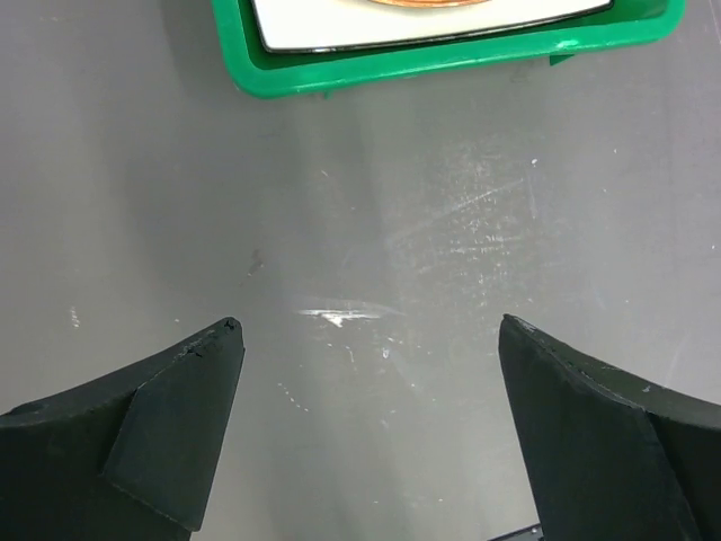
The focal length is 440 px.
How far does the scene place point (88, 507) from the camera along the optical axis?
0.235 feet

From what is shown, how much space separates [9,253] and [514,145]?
32.3 centimetres

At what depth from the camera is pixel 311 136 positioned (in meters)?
0.275

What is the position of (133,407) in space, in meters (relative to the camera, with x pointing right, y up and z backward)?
(-0.044, -0.026, -0.083)

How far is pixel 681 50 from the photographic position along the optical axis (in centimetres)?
30.8

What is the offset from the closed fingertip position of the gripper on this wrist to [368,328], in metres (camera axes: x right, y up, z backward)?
(0.001, -0.020, -0.153)

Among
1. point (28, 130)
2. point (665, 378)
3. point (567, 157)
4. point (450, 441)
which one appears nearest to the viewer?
point (28, 130)

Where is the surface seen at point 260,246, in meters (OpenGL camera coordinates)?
(-0.067, 0.016, -0.281)

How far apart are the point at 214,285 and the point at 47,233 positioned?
0.100 meters

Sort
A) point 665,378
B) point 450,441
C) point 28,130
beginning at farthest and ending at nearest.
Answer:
point 665,378 → point 450,441 → point 28,130

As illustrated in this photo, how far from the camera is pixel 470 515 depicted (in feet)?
1.125

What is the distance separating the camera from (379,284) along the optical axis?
29.9 cm

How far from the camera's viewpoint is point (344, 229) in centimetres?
28.8

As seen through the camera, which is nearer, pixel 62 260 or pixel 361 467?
pixel 62 260

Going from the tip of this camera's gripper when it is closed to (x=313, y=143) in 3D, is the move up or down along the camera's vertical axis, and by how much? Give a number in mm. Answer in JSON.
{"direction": "up", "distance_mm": 99}

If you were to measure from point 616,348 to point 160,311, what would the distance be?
1.094 ft

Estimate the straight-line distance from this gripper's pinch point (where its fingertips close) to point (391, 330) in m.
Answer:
0.159

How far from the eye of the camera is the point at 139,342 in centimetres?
27.7

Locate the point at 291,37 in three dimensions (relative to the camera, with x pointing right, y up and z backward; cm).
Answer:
(-4.1, 12.6, -23.7)

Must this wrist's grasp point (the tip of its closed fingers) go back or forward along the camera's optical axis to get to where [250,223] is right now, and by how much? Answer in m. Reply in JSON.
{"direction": "forward", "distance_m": 0.128}

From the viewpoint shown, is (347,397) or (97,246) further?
(347,397)

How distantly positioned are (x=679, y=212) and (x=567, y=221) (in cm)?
9.5

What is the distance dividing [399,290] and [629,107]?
8.21 inches

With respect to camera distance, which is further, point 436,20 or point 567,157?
point 567,157

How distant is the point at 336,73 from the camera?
211 millimetres

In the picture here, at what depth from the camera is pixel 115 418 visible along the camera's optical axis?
3.05 inches

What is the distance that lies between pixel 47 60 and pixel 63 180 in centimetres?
6.6
